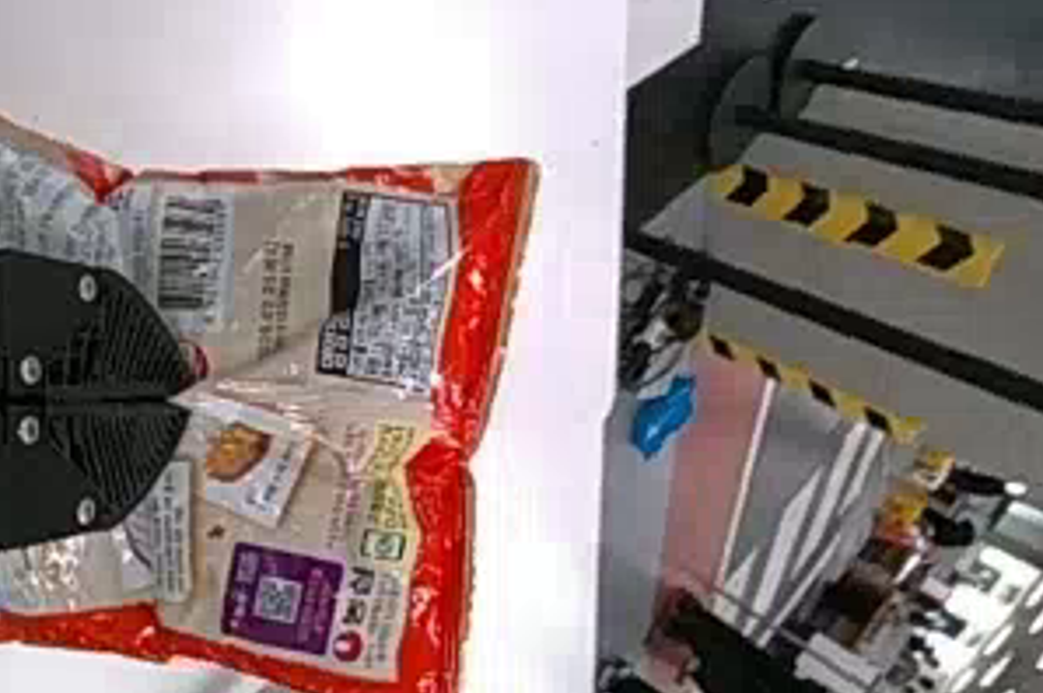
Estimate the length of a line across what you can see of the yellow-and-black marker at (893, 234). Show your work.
True span ~ 77.5 cm
Endpoints: (716, 179), (993, 266)
Apparent span = sqrt((993 - 716)**2 + (266 - 179)**2) = 290 px
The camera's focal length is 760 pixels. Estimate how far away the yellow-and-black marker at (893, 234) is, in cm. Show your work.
Depth = focal length * true span / apparent span = 760 * 77.5 / 290 = 203.1 cm
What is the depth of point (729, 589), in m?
5.56
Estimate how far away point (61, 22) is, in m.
0.28
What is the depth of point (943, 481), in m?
9.55
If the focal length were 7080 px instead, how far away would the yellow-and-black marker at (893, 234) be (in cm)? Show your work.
Depth = focal length * true span / apparent span = 7080 * 77.5 / 290 = 1892.1 cm
